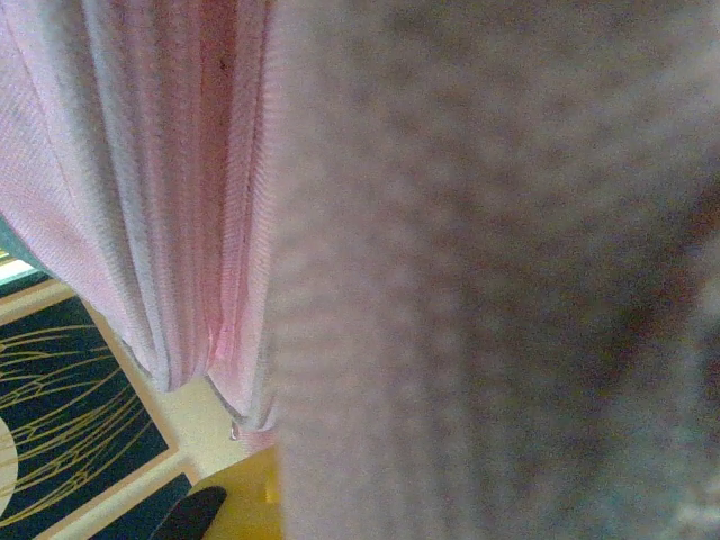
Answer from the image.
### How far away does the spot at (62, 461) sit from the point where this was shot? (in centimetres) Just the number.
64

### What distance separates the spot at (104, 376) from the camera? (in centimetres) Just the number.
71

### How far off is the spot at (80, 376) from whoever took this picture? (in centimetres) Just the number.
70

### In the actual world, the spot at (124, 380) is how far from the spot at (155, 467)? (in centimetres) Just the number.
15

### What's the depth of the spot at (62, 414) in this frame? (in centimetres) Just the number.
67

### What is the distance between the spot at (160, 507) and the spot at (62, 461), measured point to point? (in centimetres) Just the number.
16

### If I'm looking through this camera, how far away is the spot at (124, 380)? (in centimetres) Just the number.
72

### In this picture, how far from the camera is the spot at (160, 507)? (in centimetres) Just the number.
66

